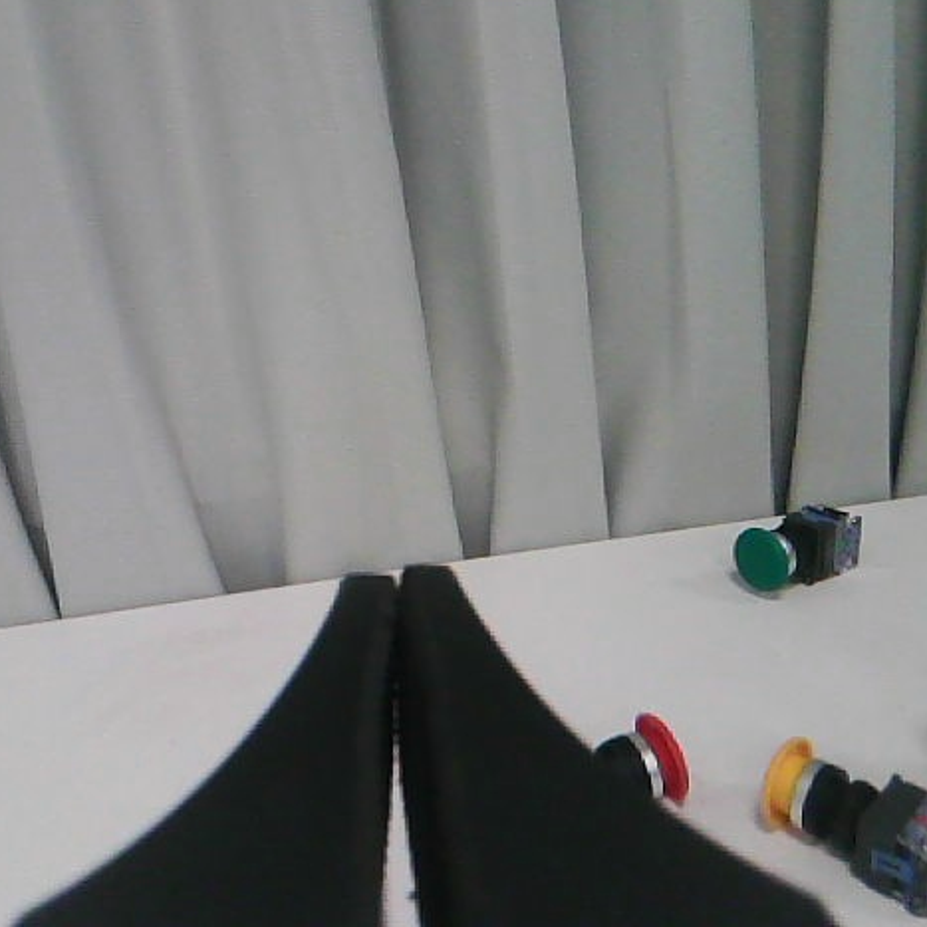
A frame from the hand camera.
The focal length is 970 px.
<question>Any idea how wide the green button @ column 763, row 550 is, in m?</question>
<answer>0.034 metres.</answer>
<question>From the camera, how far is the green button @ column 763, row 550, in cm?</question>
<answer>56.5 centimetres.</answer>
